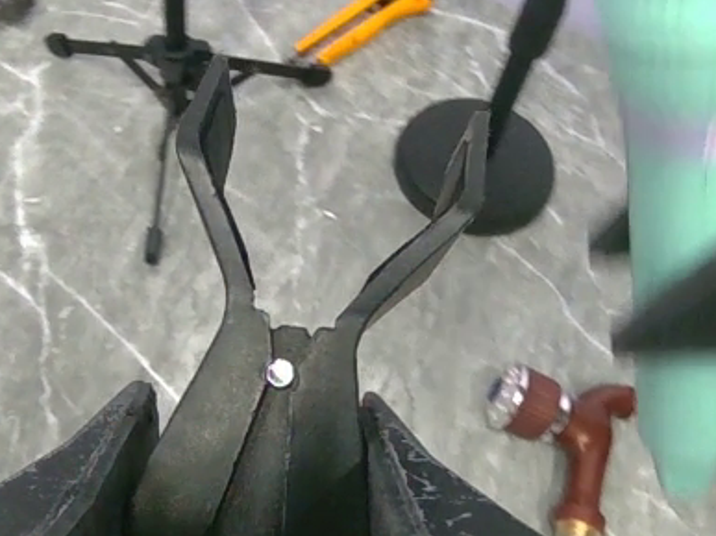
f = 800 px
From the viewpoint, the spot at pixel (135, 4) is farther than the spot at pixel (402, 477) by approximately 494 mm.
The distance from the camera to the spot at pixel (570, 363) comes out to 489 mm.
Checking the spot at pixel (102, 48) against the spot at pixel (637, 196), the farther from the camera turns out to be the spot at pixel (102, 48).
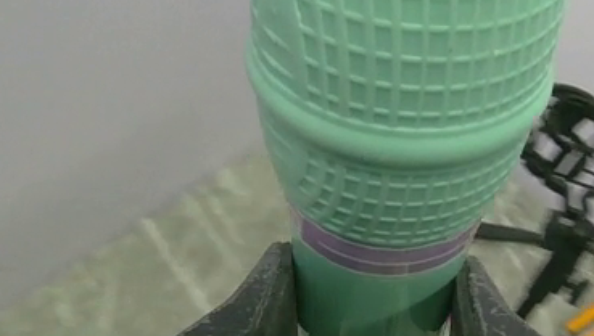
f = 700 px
From the viewpoint, the spot at pixel (60, 143) is farther than the spot at pixel (498, 168) by approximately 401 mm.
The distance from the camera to the spot at pixel (522, 200) comes out to 733 mm.
Checking the spot at pixel (565, 92) against the spot at pixel (198, 206), the farther from the camera turns out to be the spot at pixel (198, 206).
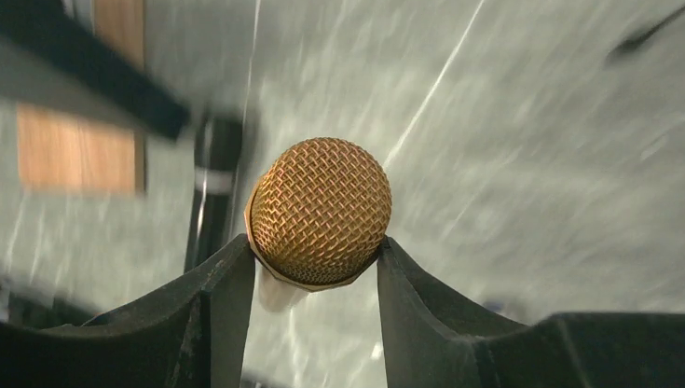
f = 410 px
From the viewpoint, the spot at pixel (175, 209) is farther than the spot at pixel (493, 214) by approximately 122 mm.
The distance from the camera to the spot at pixel (74, 20) comes out to 282 mm.
Checking the spot at pixel (366, 201) against the spot at pixel (420, 139), the farther from the camera turns out to be the spot at pixel (420, 139).
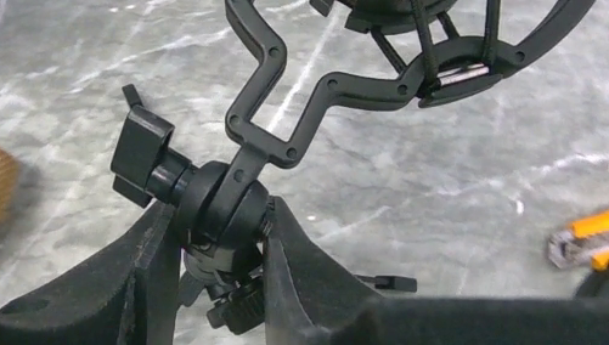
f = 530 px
The distance from the camera to the spot at pixel (599, 173) comes out to 357 mm.
